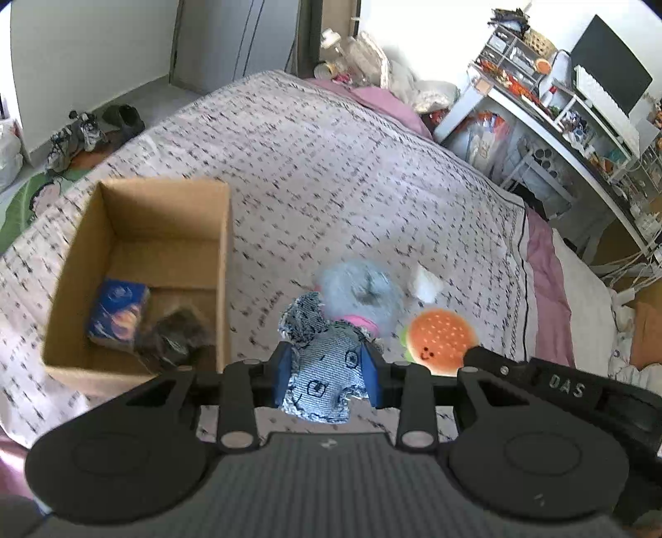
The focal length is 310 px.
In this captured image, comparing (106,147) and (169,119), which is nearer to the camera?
(169,119)

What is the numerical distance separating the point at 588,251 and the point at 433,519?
1.550m

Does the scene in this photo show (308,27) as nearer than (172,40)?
Yes

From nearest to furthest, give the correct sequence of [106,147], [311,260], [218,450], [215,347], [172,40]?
[218,450] → [215,347] → [311,260] → [106,147] → [172,40]

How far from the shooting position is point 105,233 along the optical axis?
0.911 feet

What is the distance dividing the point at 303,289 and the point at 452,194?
40.7 cm

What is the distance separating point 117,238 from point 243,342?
20.3 centimetres

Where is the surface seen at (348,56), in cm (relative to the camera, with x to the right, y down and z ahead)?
(6.4, -69.3, 79.0)

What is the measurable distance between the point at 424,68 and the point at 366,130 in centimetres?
62.9

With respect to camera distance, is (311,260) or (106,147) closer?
(311,260)

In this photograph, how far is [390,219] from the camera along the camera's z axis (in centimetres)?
45.7

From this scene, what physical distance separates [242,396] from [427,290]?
33.0cm

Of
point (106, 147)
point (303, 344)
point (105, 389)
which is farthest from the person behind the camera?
point (106, 147)

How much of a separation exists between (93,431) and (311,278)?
12.58 inches

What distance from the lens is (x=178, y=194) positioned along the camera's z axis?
0.282 m

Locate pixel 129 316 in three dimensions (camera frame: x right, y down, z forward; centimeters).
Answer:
(-19.1, 3.9, 25.1)

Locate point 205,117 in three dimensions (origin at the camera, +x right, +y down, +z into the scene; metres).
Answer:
(-0.225, -0.290, 0.479)

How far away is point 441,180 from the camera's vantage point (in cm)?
59.3

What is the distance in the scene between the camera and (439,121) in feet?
2.725

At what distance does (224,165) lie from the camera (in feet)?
1.427

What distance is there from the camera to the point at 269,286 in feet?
1.141

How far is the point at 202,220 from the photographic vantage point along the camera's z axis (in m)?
0.317

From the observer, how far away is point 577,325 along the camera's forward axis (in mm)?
522
